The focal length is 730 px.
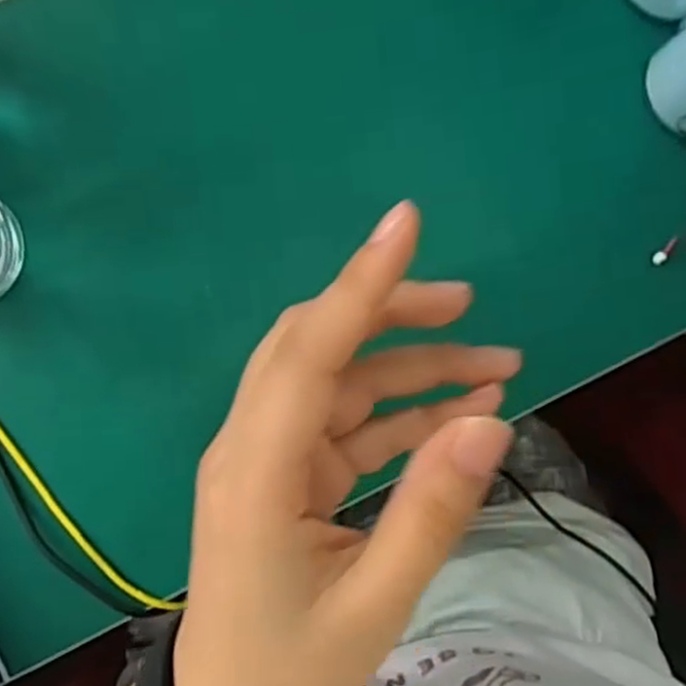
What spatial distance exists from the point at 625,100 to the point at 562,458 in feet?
0.93

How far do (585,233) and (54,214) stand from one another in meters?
0.30

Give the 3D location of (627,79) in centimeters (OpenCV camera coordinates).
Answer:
(15.1, -14.2, 39.4)

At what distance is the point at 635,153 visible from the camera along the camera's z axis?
40.9cm

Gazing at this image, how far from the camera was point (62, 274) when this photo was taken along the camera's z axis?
1.149ft

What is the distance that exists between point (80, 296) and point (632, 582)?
38.7cm

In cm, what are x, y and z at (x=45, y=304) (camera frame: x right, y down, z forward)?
(-14.5, -2.0, 34.6)

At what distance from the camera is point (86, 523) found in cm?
34.5

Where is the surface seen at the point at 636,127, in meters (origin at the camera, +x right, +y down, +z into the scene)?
(0.159, -0.119, 0.403)

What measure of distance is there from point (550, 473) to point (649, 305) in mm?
161

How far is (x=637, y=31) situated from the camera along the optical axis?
0.38 m

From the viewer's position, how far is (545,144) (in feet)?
1.38

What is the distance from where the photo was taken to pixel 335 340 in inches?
6.87

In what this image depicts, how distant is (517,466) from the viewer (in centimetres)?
53.7

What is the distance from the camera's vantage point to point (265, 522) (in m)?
0.18

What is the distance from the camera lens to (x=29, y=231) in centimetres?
34.6
